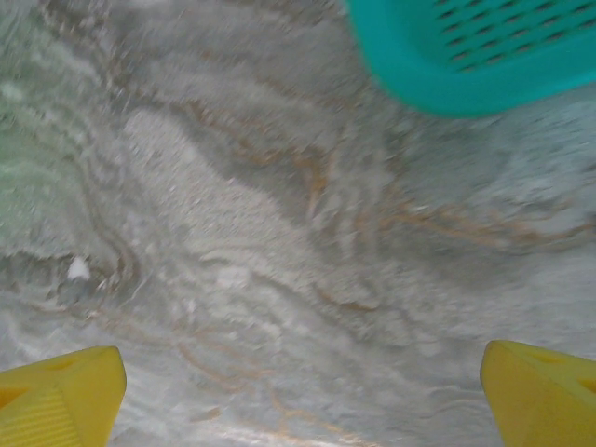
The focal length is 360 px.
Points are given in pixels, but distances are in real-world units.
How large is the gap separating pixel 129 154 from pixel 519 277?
27.1cm

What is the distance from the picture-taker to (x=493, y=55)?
0.202m

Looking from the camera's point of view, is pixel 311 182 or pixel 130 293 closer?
pixel 311 182

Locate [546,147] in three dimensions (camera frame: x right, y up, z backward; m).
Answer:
(0.131, 0.041, -0.191)

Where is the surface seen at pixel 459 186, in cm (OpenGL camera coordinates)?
(9.0, 2.1, -20.3)

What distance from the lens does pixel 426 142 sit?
210mm

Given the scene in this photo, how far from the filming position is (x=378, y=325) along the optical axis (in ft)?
0.687

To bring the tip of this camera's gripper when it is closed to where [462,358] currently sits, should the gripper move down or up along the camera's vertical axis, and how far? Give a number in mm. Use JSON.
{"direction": "down", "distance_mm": 37}

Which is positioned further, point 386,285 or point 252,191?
point 252,191

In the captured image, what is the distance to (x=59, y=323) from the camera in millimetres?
281

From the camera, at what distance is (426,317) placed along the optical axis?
0.202m

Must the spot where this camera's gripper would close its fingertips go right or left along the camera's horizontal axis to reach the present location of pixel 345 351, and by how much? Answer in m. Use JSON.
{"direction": "right", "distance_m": 0.026}

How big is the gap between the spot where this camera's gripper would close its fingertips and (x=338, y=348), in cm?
13.0

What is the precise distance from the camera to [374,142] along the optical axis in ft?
0.720

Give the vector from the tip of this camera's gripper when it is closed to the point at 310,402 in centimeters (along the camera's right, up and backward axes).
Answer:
(0.6, -7.2, -12.4)

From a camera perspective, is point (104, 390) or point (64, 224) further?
point (64, 224)

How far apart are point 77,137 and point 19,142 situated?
0.066m

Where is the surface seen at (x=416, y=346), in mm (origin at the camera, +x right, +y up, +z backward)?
(66, -69, -202)

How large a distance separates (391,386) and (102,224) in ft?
0.766

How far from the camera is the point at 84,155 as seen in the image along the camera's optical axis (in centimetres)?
28.8

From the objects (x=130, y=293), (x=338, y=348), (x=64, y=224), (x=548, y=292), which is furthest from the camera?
(x=64, y=224)

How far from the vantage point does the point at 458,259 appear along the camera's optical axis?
7.86 inches

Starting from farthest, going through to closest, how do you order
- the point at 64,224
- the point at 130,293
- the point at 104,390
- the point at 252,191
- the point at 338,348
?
the point at 64,224 > the point at 130,293 > the point at 252,191 > the point at 338,348 > the point at 104,390

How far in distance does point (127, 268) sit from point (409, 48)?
0.789 ft

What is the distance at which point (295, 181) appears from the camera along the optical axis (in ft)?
0.763

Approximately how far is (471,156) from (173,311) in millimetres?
214

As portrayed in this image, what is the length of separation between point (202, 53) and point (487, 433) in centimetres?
29.8
